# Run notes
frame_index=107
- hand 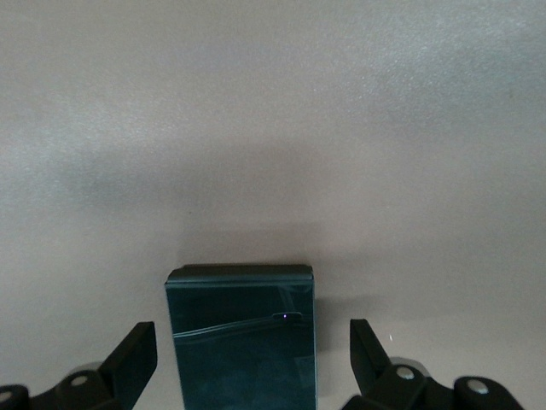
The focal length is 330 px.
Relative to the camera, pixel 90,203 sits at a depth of 16.2 cm.
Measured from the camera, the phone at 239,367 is 16.1 cm away.
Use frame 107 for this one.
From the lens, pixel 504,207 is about 15.2 cm away.
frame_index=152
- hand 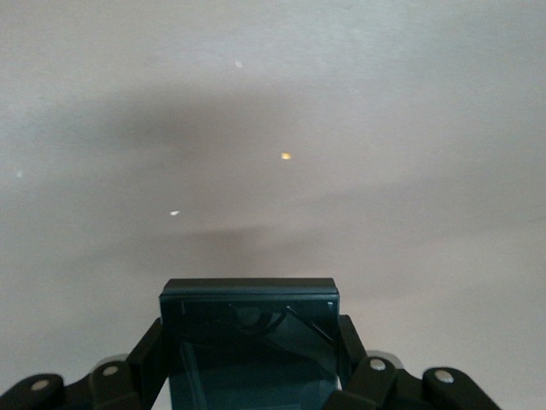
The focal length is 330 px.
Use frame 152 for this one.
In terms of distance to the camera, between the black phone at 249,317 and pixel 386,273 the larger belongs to pixel 386,273.
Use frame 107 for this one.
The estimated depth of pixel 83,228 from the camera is 16.6 cm.
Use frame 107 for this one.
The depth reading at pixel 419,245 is 15.9 cm.
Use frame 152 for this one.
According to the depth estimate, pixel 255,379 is 13.7 cm from the camera.
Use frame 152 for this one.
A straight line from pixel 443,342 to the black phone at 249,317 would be 22.2 cm long.
